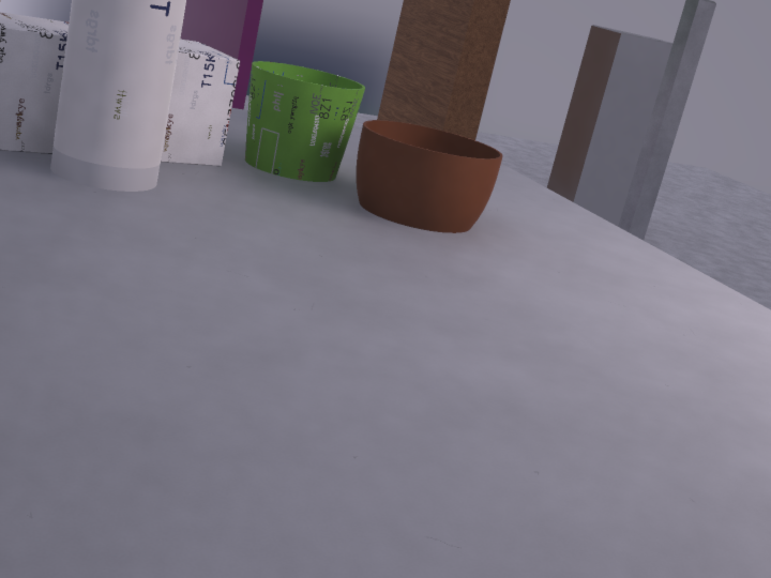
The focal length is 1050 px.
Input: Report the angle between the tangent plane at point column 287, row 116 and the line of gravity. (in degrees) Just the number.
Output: 6
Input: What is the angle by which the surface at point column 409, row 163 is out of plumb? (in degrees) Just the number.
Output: 1
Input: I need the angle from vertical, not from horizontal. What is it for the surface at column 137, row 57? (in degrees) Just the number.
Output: 0
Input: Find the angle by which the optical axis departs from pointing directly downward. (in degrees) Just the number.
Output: 73
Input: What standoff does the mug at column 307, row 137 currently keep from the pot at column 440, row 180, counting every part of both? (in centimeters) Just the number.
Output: 2
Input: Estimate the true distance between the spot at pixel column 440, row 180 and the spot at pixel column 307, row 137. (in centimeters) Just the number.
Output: 12
